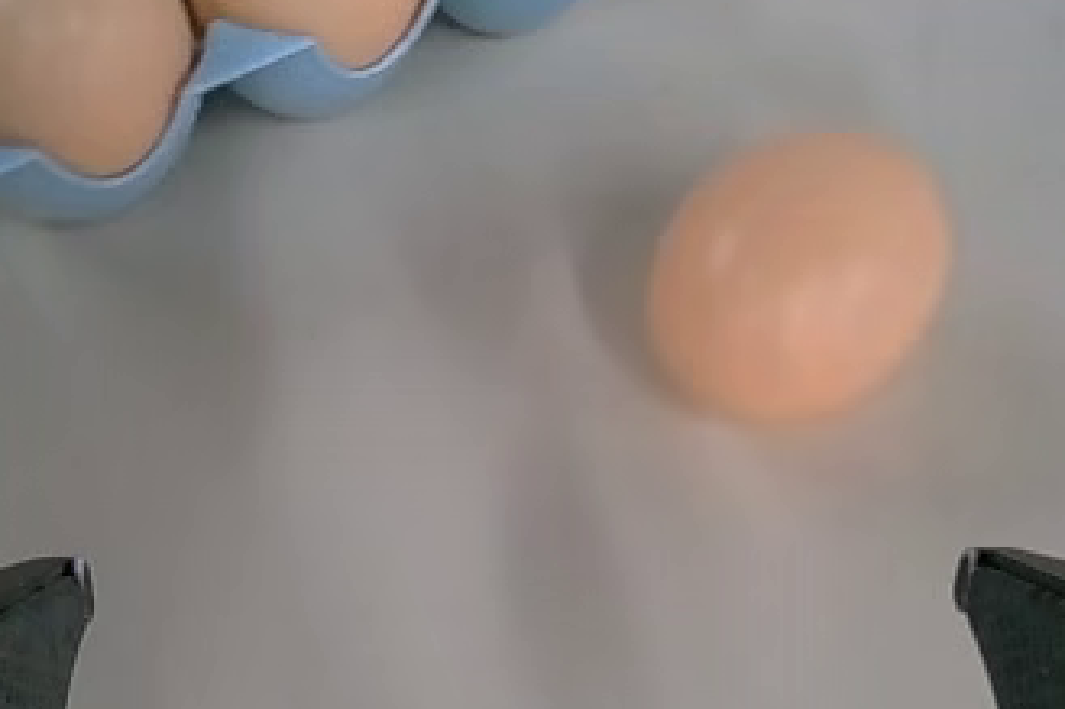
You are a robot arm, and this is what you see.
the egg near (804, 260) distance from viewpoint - 19.0 cm.
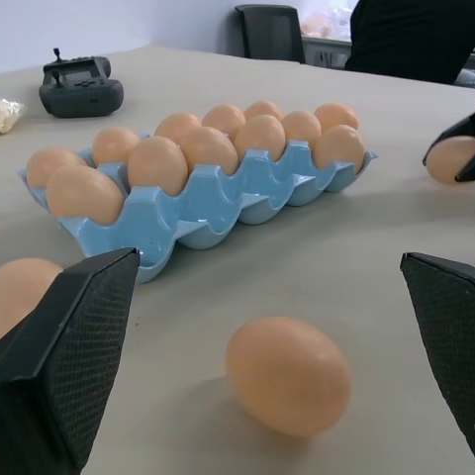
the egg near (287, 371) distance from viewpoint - 13.2 cm.
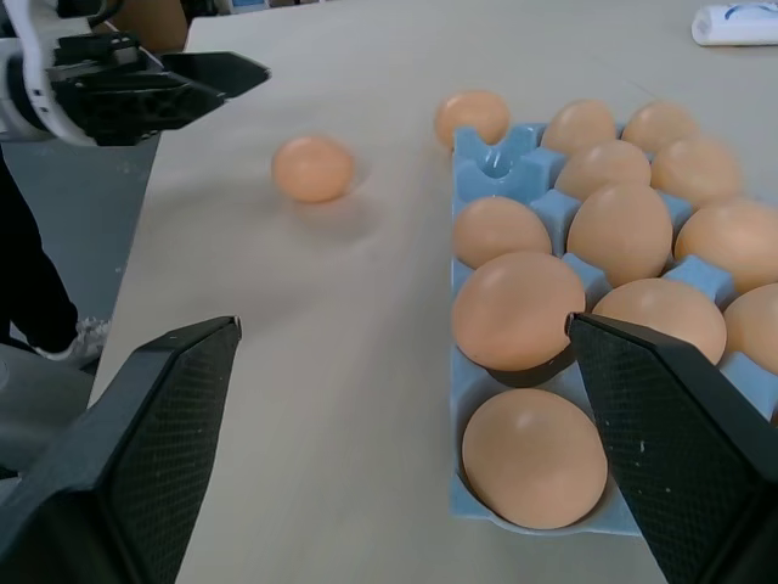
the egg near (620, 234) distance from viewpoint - 20.0 cm.
